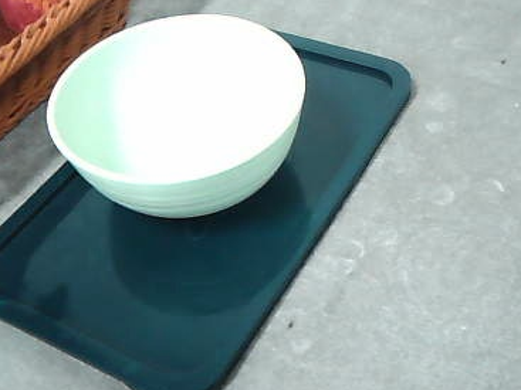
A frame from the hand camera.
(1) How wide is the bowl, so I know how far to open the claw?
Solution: 12.7 centimeters.
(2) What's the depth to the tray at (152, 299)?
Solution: 33.1 centimeters.
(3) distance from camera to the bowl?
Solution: 38.6 centimeters.
